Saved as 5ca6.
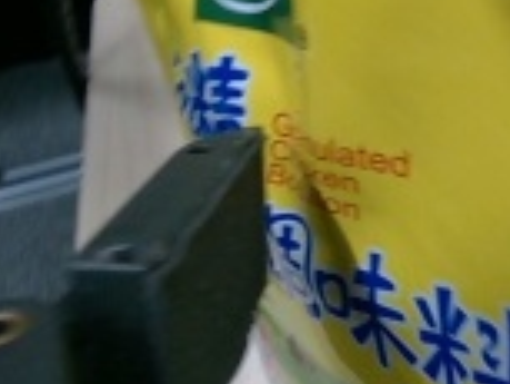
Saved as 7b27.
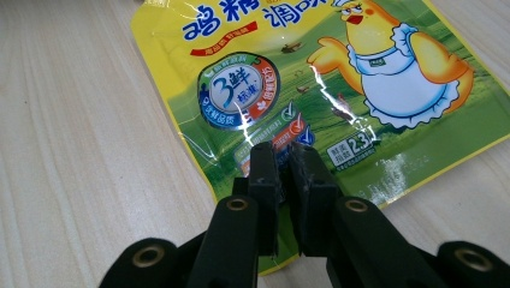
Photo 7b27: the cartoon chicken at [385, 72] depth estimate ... 11.6 cm
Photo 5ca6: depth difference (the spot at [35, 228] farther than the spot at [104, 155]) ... 88.8 cm
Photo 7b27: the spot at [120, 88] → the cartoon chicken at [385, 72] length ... 14.0 cm
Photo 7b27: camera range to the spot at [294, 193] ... 8.3 cm
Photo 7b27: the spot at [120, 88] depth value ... 15.0 cm
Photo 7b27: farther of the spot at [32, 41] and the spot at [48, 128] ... the spot at [32, 41]
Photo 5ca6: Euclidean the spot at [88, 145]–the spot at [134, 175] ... 3.6 cm
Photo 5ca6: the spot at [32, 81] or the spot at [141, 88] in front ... the spot at [141, 88]
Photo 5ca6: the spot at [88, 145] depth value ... 36.9 cm
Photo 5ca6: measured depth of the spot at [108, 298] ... 6.9 cm
